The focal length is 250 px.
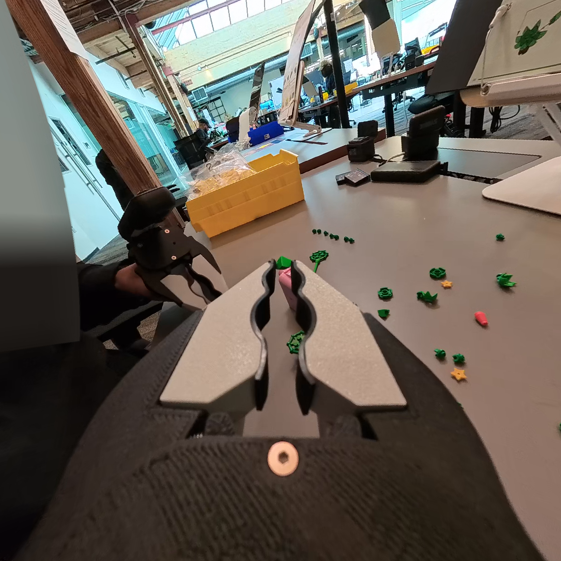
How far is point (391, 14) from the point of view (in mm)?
4927

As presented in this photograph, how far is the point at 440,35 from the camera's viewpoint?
4.494m

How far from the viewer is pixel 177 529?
0.041 meters

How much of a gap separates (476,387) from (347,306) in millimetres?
161

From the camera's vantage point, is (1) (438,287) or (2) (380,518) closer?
(2) (380,518)

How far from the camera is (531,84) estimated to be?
258 millimetres

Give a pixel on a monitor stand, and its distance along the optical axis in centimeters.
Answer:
[535,193], 33.5 centimeters

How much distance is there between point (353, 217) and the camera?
0.471m

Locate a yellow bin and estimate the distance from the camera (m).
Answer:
(247, 196), 0.602 m

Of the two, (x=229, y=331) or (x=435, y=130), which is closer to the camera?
(x=229, y=331)

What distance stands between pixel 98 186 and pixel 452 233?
5.797 meters

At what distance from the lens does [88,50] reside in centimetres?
512.5

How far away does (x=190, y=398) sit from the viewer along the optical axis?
6.5 cm

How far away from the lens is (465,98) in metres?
0.351

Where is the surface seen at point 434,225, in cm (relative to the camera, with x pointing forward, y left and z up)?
(36.2, -22.4, 7.8)

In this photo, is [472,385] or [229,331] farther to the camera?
[472,385]

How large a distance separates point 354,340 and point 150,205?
0.259 m

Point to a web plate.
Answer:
[297,341]

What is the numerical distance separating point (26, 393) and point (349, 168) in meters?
0.775

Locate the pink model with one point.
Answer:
[288,290]

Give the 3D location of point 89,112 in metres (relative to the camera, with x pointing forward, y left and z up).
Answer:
(1.565, 1.157, 1.013)
